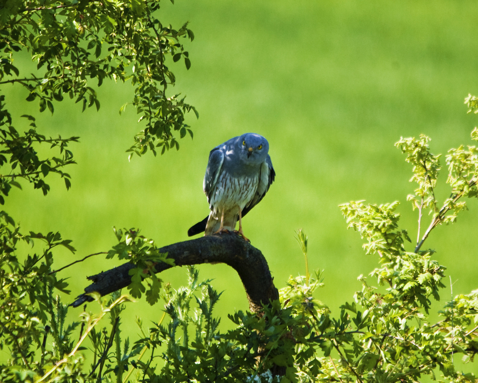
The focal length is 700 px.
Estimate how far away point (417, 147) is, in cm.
155.6
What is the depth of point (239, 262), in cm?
155.7
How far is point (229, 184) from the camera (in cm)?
195.9
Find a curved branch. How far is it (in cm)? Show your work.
Position in the image: (199, 256)
Edge pixels: (89, 277), (266, 264)
Size in pixels = √((266 − 89)² + (277 − 264)²) = 177 px
Actual size ≈ 39.2 cm
Distance from the camera = focal length × actual size / size in pixels = 700 × 39.2 / 177 = 155.0 cm
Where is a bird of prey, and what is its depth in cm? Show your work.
Position in the image: (235, 182)
Edge pixels: (210, 234), (257, 134)
Size in pixels = √((257 − 210)² + (234 − 134)²) = 110 px
Actual size ≈ 31.4 cm
Distance from the camera = focal length × actual size / size in pixels = 700 × 31.4 / 110 = 199.8 cm
